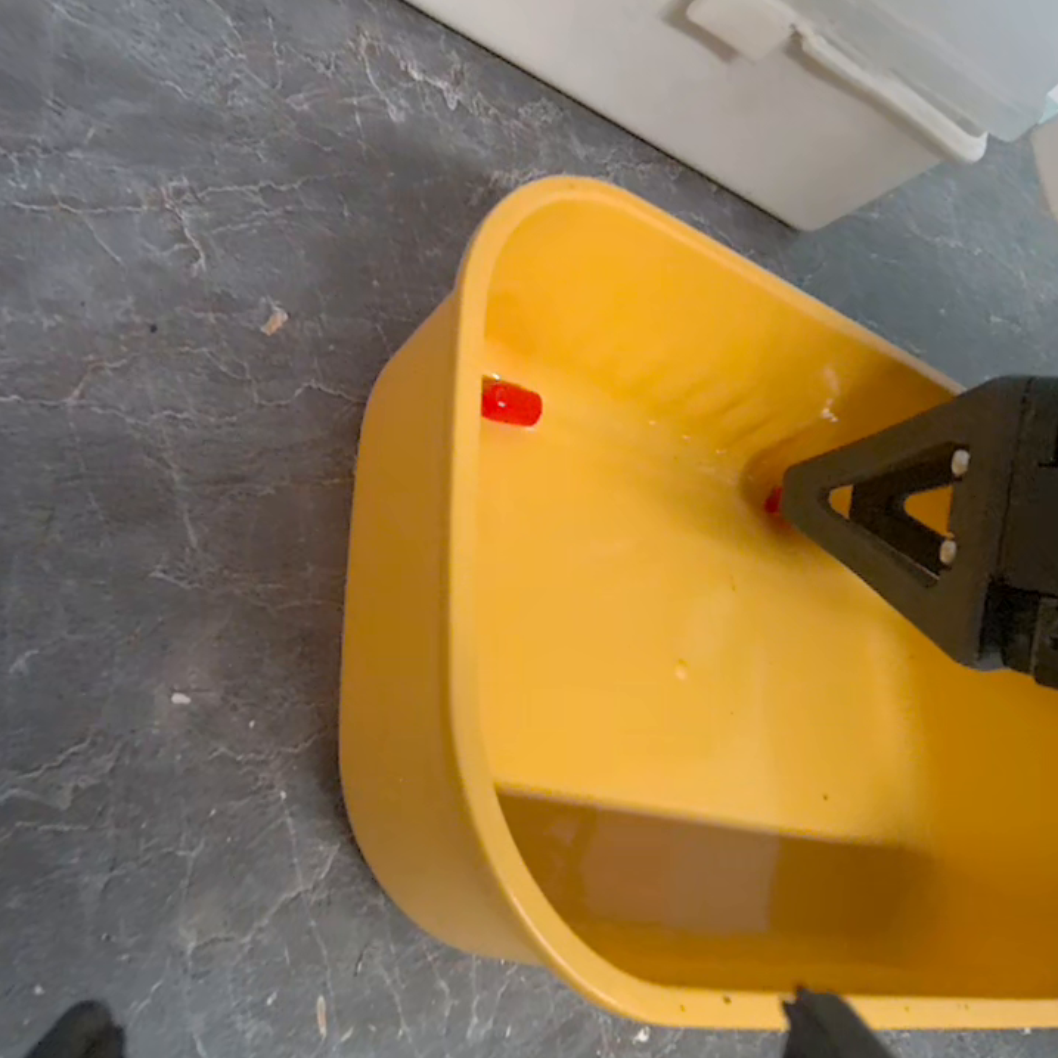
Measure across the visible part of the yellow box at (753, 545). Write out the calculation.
True size ≈ 16.6 cm
Edges: (740, 1025), (761, 270)
Apparent size = √((761 − 740)² + (1025 − 270)²) = 755 px
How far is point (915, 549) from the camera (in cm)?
28.7
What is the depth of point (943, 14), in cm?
30.4
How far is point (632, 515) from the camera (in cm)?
29.1
